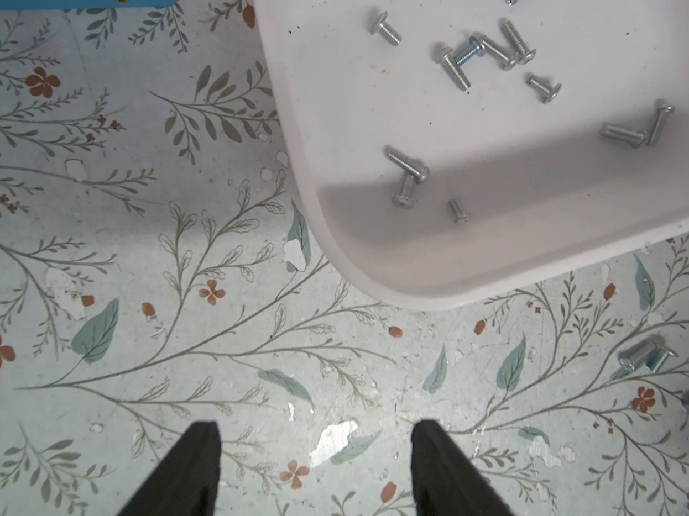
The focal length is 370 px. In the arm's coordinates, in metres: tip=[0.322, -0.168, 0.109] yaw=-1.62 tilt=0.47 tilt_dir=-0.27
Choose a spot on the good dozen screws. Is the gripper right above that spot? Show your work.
Good dozen screws: pixel (459, 62)
Going straight down, the gripper lands at: (302, 327)
Offset right in the picture: about 0.084 m
Offset up in the picture: about 0.133 m
Picture right, in the arm's axes = (cos(yaw), sin(yaw)) = (cos(-1.62), sin(-1.62)) = (-0.049, -0.999)
Picture up, in the arm's axes = (-sin(yaw), cos(yaw)) = (0.999, -0.049)
Move = offset right * picture right + offset up * picture up = 0.084 * (-0.049, -0.999) + 0.133 * (0.999, -0.049) = (0.129, -0.090) m
Target = tip + move = (0.322, -0.168) + (0.129, -0.090) = (0.451, -0.258) m
Distance to move = sqrt(0.129^2 + (-0.090)^2) = 0.157 m
Lined up (within 0.02 m)? 0.157 >= 0.02, so no
